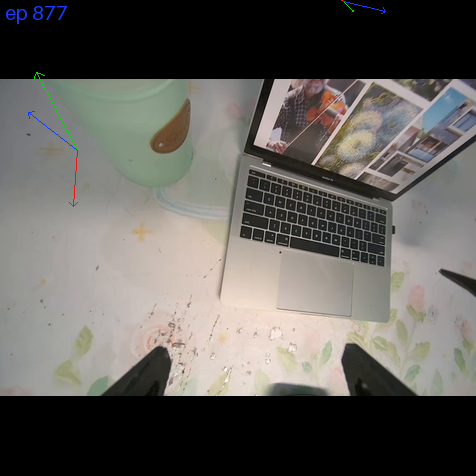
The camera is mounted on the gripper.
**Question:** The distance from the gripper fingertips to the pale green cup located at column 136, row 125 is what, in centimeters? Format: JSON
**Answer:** {"answer_cm": 17.6}

